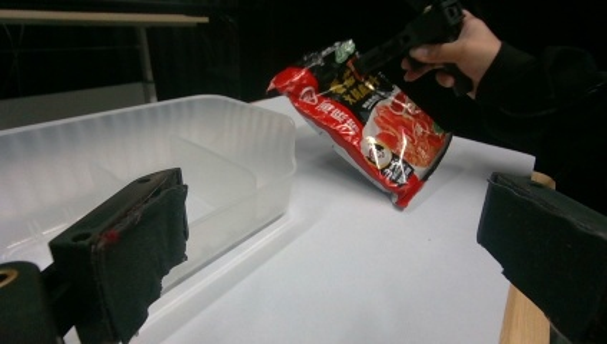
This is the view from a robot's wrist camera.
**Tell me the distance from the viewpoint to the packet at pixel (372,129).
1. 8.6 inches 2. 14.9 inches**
2

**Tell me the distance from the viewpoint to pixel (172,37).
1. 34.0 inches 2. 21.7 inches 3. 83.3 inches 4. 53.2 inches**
3

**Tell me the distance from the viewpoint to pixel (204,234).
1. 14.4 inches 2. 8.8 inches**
2

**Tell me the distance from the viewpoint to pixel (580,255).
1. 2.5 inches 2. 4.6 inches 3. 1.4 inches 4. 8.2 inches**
1

